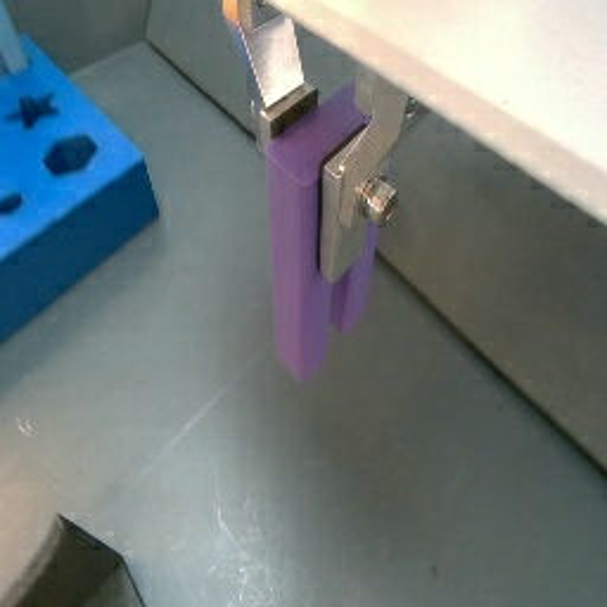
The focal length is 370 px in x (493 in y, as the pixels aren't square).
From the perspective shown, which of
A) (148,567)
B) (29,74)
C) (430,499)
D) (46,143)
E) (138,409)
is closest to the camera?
(148,567)

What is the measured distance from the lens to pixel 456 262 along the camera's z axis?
28.5 cm

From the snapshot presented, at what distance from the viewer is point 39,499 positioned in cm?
23.2

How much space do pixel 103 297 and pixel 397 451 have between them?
247mm

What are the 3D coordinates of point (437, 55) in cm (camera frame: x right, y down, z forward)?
(2.6, -3.4, 6.8)

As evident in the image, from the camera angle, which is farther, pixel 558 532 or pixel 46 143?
pixel 46 143

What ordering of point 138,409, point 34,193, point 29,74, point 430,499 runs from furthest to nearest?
point 29,74
point 34,193
point 138,409
point 430,499

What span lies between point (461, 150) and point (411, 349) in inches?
4.74

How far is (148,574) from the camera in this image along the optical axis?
21.4cm

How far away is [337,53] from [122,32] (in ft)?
1.014

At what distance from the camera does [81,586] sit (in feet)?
0.616

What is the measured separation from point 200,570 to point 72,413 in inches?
4.90

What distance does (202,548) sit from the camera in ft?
0.726

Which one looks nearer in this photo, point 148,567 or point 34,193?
point 148,567

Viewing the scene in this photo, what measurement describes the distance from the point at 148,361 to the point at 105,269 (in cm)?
8.6

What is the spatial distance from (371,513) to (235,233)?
20.8 cm

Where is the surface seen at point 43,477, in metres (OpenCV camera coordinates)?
(-0.164, 0.085, 0.238)

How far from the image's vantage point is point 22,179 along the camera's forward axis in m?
0.291

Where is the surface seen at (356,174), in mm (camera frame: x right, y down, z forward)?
(19, -30, 115)

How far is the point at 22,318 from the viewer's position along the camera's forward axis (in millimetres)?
285

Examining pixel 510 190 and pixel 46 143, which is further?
pixel 46 143

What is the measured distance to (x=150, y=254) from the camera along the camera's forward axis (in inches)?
12.76

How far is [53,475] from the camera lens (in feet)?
0.784
